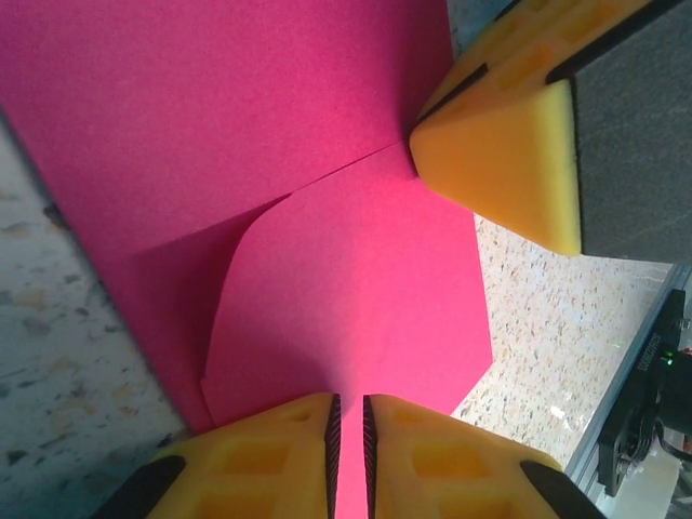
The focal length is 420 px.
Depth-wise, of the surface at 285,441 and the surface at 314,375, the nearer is the surface at 285,441.
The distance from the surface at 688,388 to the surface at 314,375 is 35.1 centimeters.
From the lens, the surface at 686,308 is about 42.2 centimeters away.
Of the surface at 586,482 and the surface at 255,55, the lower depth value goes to the surface at 255,55.
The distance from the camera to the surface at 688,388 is 31.1 centimeters.
